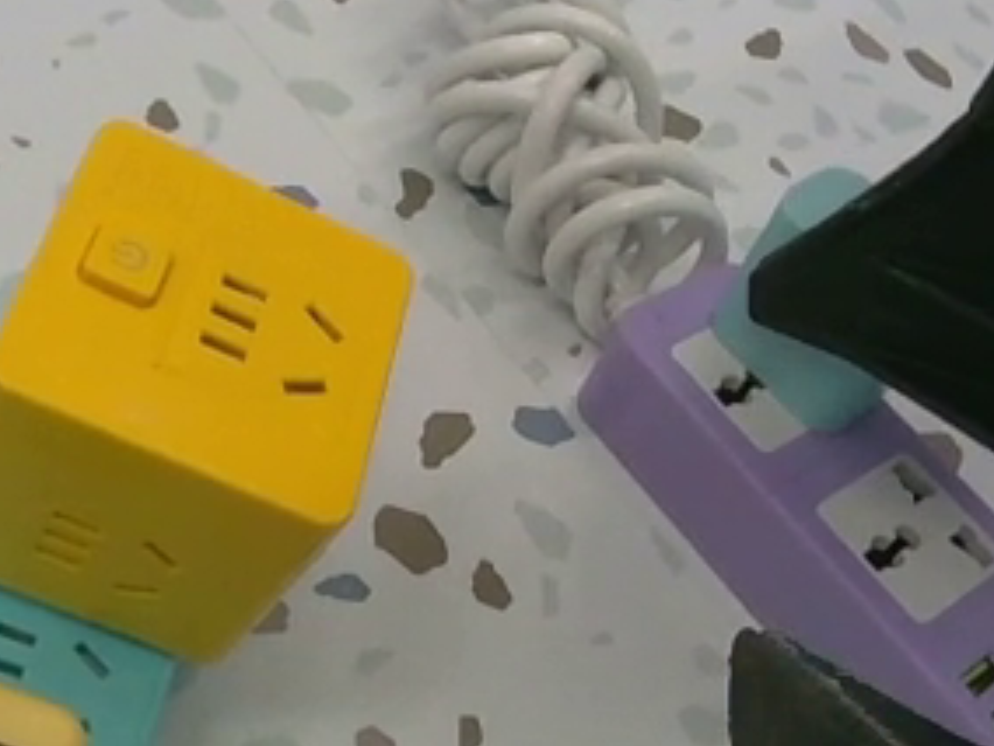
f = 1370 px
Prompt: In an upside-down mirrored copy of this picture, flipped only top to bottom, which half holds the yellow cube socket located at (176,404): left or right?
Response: left

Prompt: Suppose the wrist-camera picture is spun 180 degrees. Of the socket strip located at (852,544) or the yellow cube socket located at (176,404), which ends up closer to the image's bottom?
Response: the yellow cube socket

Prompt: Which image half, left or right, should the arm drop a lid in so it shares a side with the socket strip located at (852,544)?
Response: right

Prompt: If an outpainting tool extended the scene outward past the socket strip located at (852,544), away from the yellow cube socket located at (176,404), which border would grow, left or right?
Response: right

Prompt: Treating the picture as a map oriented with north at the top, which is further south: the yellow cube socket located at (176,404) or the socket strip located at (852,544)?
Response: the socket strip

